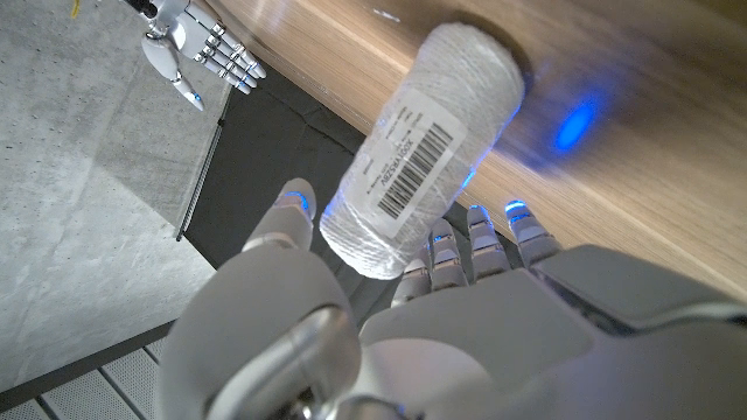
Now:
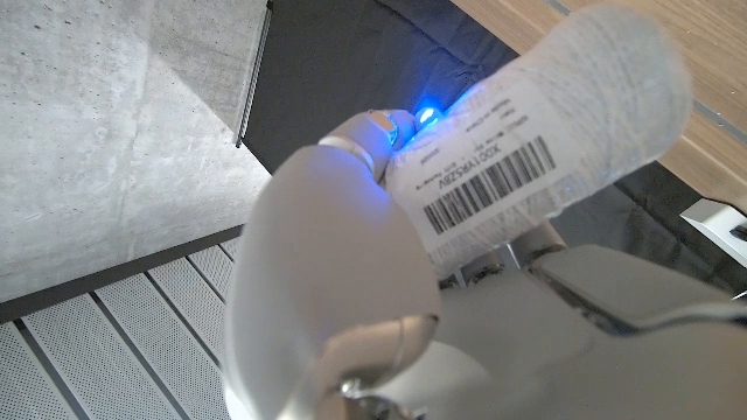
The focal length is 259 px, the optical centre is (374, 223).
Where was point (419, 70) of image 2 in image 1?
hidden
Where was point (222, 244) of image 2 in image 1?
[148, 346]
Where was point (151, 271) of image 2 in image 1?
[46, 394]
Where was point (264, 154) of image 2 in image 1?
[205, 245]
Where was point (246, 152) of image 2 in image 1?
[187, 244]
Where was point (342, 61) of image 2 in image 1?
[286, 169]
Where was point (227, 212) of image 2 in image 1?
[158, 309]
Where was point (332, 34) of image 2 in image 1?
[276, 148]
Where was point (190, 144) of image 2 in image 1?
[124, 242]
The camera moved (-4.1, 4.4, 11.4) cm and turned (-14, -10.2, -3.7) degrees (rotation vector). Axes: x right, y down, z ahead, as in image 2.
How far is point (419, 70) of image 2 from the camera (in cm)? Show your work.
In image 1: hidden, so can't triangulate
Depth ≈ 76.6 cm
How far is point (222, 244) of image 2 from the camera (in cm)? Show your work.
In image 1: (148, 346)
Lens distortion: small, but non-square pixels can throw off triangulation
Depth ≈ 165.1 cm
